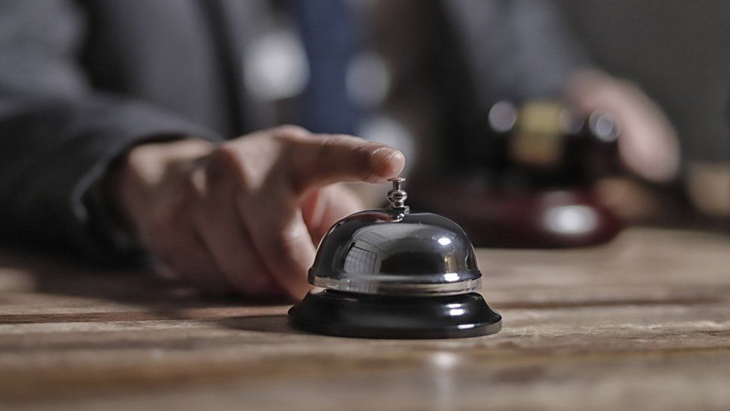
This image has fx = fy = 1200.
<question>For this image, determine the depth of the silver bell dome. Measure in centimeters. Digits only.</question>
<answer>47.6</answer>
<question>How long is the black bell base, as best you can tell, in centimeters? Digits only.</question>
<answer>8.4</answer>
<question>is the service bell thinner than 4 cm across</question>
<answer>nope</answer>
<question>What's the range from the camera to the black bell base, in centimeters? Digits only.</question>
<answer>47.0</answer>
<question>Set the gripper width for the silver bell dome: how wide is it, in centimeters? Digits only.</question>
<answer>6.3</answer>
